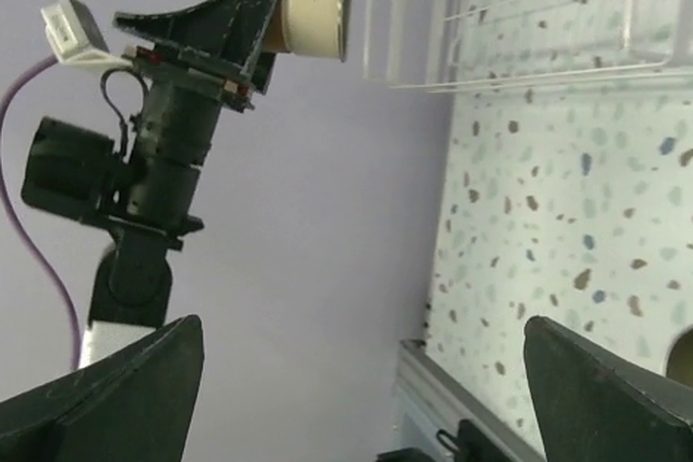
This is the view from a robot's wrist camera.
**Question:** Work out how far the gripper fingertips are from the beige cup located at (312, 22). Give it in cm.
**Answer:** 35.4

